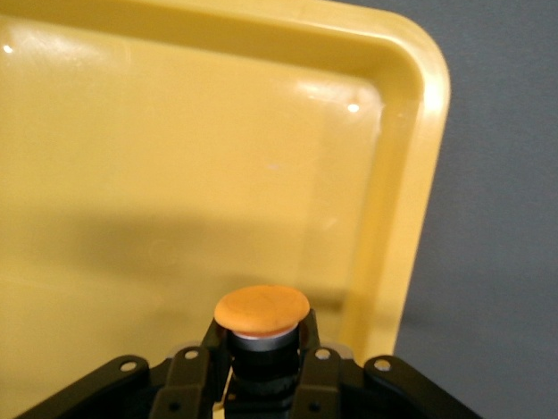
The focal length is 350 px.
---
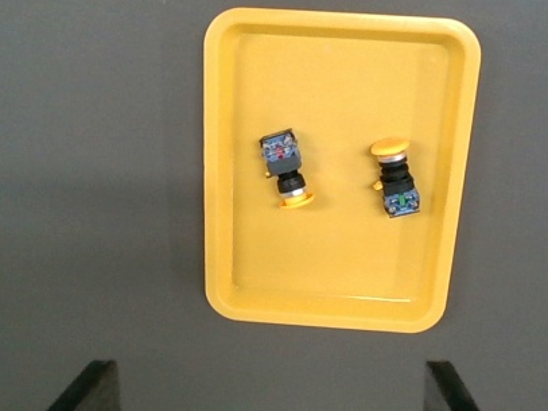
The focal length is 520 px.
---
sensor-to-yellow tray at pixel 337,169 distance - 0.55 m
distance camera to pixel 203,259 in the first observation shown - 0.20 m
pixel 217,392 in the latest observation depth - 0.66 m
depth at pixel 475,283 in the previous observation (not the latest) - 0.21 m
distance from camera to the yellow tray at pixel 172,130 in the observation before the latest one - 0.19 m
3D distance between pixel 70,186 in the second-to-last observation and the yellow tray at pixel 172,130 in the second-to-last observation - 0.07 m
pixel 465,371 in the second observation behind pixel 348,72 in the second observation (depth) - 0.09 m
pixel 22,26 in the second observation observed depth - 0.55 m
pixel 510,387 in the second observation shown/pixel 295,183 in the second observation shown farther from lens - pixel 510,387 in the second observation shown
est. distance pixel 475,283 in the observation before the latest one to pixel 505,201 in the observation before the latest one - 0.05 m
